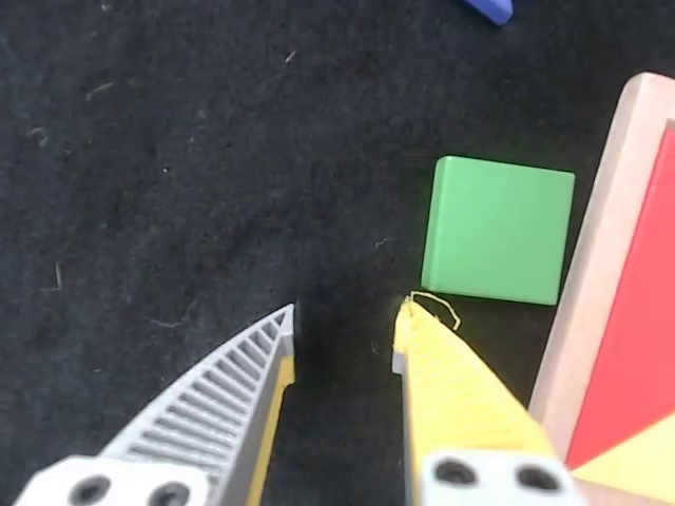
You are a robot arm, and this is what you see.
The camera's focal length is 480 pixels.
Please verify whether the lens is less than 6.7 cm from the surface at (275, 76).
no

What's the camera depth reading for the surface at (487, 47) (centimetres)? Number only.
12.8

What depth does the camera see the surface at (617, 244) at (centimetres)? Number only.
12.5

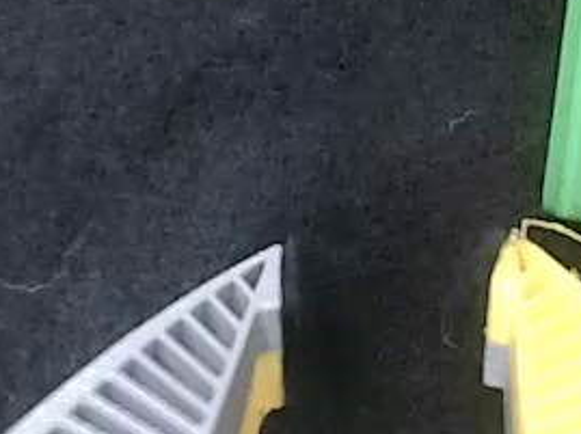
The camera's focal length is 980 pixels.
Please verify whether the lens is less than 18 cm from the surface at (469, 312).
yes

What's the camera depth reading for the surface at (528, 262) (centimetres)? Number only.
12.2

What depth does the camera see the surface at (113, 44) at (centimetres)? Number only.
12.5

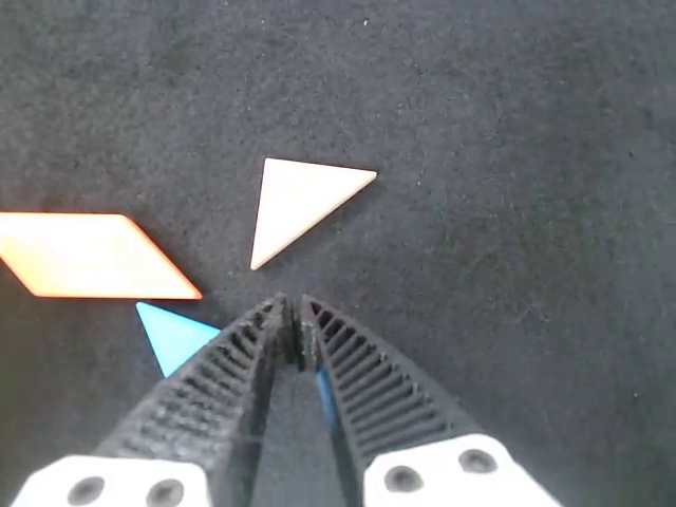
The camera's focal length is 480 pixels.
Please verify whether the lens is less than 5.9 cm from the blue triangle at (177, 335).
no

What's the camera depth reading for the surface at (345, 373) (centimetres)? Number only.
10.2

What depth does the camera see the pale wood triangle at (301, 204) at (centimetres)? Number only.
14.9

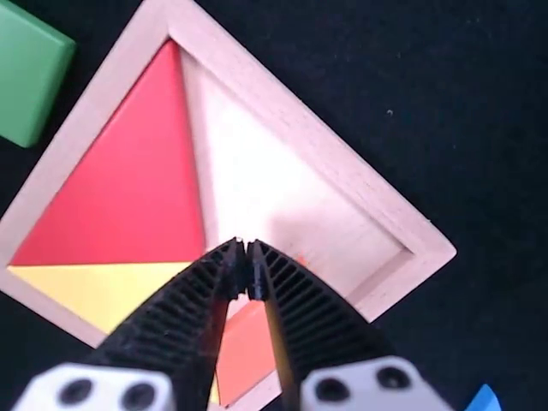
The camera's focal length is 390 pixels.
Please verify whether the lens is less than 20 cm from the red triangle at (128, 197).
yes

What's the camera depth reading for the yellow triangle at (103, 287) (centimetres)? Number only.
14.2

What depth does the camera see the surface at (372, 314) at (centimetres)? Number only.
14.3

